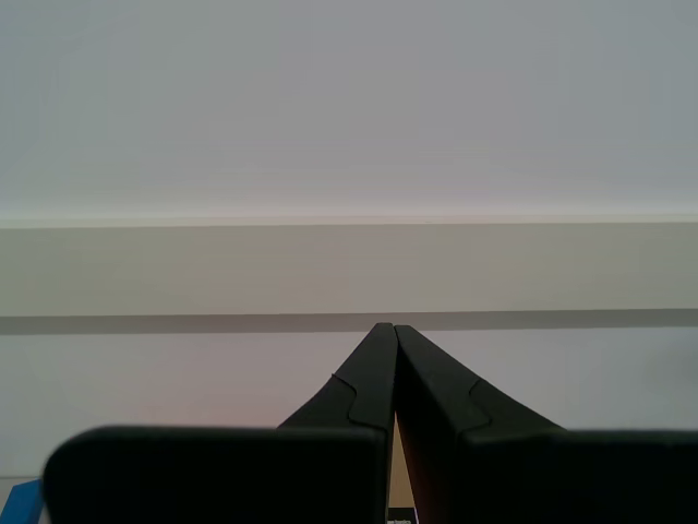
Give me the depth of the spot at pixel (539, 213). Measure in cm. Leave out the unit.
33.1
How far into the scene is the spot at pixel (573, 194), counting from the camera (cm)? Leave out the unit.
33.0
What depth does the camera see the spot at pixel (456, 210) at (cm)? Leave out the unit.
32.0
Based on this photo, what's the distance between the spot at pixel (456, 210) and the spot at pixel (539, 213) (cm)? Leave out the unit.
6.8
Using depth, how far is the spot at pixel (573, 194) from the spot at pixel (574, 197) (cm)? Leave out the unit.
0.2
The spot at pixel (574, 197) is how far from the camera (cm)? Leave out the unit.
33.1
